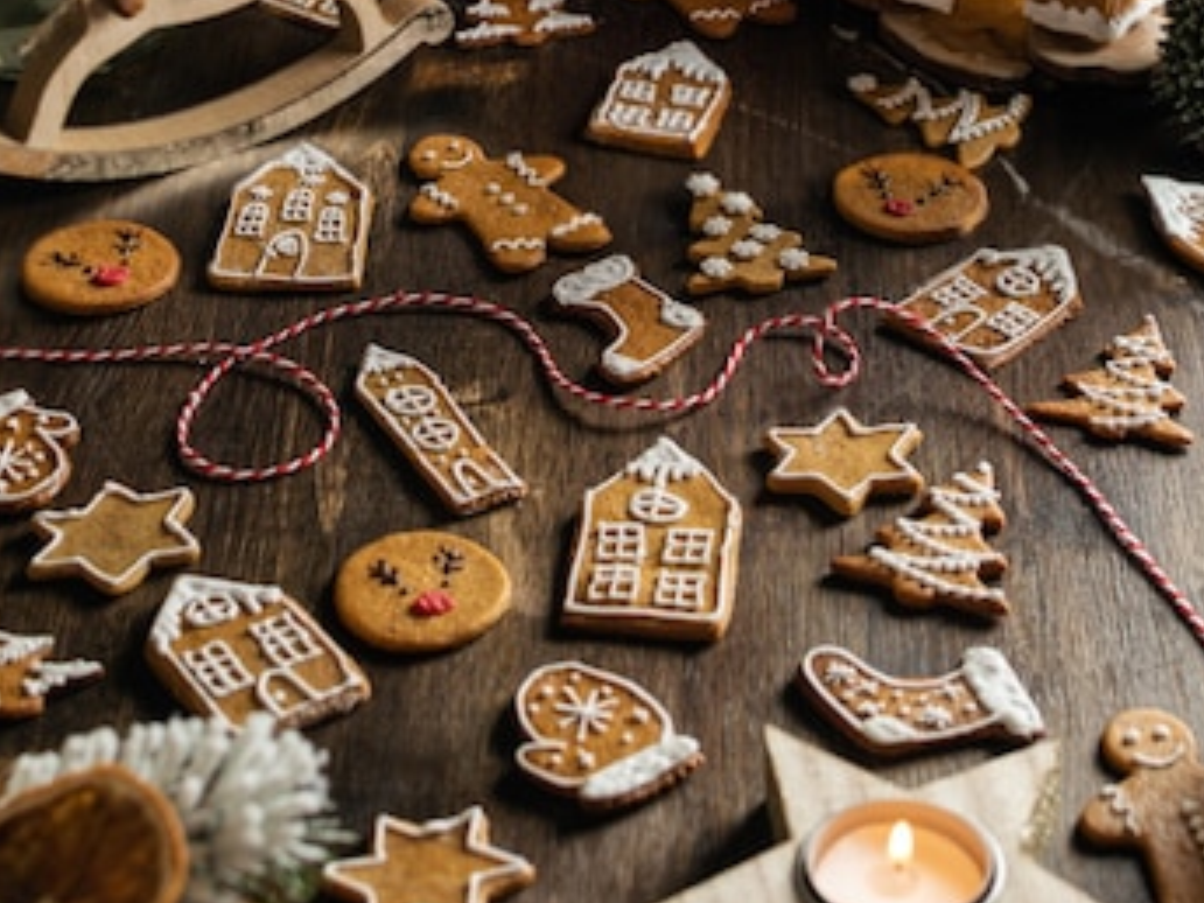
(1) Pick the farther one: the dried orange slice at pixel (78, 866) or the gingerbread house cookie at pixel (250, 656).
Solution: The gingerbread house cookie, by depth.
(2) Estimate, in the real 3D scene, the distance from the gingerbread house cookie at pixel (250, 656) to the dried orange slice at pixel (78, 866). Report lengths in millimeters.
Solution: Best guess: 153 mm.
